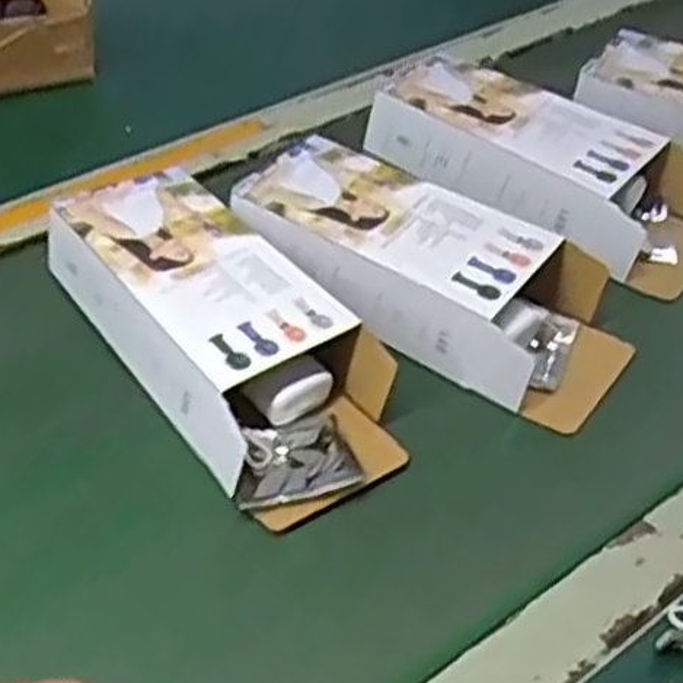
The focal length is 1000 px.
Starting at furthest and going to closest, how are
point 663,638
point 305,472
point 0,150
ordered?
point 0,150, point 305,472, point 663,638

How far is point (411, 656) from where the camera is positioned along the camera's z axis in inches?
21.19

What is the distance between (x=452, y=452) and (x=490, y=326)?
0.244ft

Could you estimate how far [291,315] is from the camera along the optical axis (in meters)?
0.562

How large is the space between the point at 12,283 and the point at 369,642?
12.17 inches

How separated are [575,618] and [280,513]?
0.152 meters

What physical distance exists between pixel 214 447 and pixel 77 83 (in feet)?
1.468

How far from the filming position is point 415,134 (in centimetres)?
73.8

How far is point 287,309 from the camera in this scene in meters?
0.564

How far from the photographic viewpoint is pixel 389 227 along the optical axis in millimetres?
629

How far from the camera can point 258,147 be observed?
0.799 m

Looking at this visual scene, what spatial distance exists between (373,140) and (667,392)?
27.8cm

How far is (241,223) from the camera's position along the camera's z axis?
631 millimetres

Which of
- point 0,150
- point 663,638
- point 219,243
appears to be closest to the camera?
point 663,638

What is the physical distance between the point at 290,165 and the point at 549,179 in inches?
6.95

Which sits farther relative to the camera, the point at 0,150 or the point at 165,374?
the point at 0,150

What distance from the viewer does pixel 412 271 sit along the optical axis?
1.963ft

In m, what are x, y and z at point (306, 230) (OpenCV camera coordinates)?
(-0.022, -0.067, 0.616)

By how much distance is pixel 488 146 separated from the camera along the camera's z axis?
2.322 ft

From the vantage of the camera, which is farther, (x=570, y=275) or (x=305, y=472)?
(x=570, y=275)

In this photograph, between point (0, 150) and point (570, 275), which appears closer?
point (570, 275)

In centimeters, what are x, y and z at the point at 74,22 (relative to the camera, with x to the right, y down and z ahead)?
(-20.9, -24.9, 78.6)

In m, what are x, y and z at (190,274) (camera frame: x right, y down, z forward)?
(-0.088, -0.039, 0.579)
